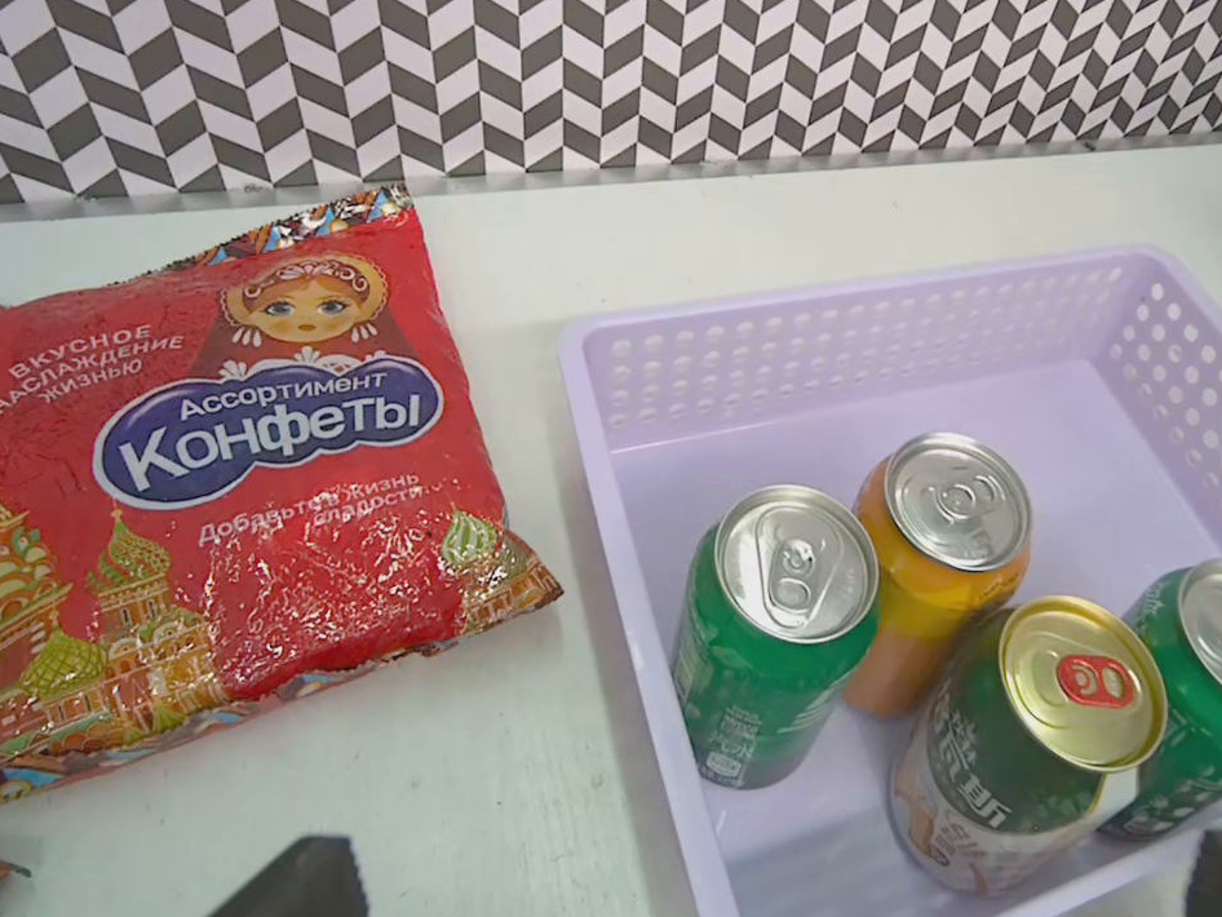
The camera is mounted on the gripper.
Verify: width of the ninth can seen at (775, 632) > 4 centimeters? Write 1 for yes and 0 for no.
1
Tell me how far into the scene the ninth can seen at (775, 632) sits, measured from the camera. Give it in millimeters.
around 275 millimeters
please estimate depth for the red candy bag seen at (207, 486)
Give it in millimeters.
around 332 millimeters
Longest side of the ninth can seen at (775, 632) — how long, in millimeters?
around 117 millimeters
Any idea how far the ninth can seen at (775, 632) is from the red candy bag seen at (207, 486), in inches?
around 8.9 inches
